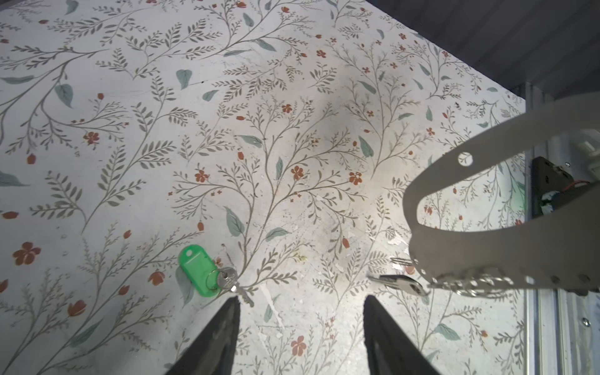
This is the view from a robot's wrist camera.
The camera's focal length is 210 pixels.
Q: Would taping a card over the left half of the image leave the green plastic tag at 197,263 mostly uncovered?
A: no
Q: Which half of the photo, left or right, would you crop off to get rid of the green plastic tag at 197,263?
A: left
